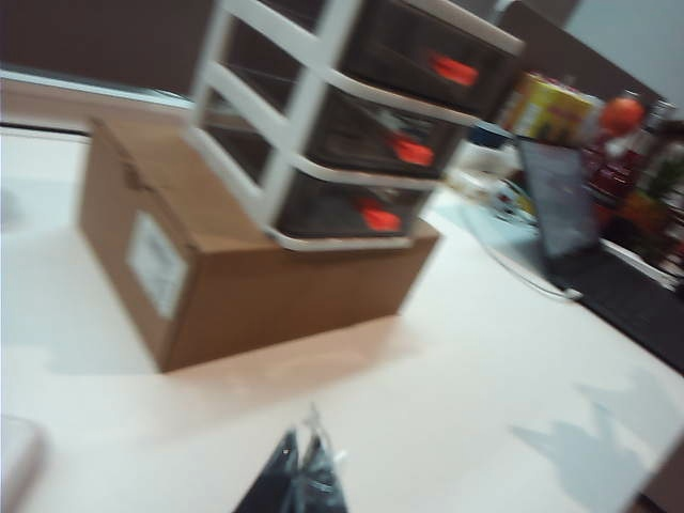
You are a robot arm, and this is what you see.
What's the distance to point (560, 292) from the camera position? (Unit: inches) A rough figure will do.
The z-distance from the camera to point (560, 292) is 27 inches.
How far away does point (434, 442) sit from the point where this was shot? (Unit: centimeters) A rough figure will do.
Point (434, 442) appears at a camera distance of 34 centimeters.
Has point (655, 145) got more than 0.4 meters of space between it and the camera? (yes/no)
Yes
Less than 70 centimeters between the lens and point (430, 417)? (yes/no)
Yes
